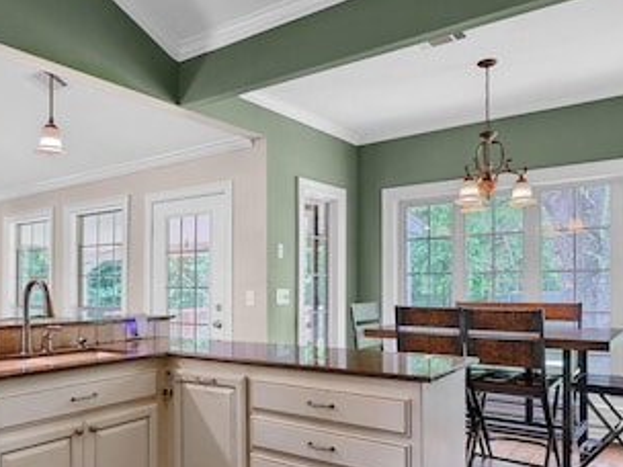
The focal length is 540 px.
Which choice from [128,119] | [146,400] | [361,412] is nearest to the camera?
[361,412]

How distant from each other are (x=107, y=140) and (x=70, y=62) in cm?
197

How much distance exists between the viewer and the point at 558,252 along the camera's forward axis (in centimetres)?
455

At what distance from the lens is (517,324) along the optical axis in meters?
2.98

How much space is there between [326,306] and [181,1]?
9.79 ft

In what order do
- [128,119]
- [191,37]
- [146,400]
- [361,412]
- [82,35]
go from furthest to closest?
1. [128,119]
2. [191,37]
3. [82,35]
4. [146,400]
5. [361,412]

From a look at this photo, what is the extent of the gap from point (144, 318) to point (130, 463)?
1058mm

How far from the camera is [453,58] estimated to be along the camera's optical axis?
3.76 metres

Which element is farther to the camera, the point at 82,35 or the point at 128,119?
the point at 128,119

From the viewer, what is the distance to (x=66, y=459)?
1.99 meters

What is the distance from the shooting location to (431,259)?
5156 millimetres

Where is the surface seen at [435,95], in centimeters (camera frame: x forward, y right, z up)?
(443, 94, 105)

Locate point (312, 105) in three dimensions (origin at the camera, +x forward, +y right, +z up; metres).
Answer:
(4.59, -0.02, 1.03)

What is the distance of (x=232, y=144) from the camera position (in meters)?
4.44

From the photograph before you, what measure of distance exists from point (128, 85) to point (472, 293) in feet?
11.0

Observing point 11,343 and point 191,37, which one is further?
point 191,37

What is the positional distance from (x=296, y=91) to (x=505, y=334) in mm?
2346

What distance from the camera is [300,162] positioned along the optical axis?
4.71 metres

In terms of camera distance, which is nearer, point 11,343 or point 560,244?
point 11,343

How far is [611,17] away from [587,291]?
2.06 meters

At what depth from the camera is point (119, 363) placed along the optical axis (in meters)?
2.28

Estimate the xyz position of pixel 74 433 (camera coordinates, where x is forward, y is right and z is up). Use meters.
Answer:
(2.04, -0.97, -0.82)

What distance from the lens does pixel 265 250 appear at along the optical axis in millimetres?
4168
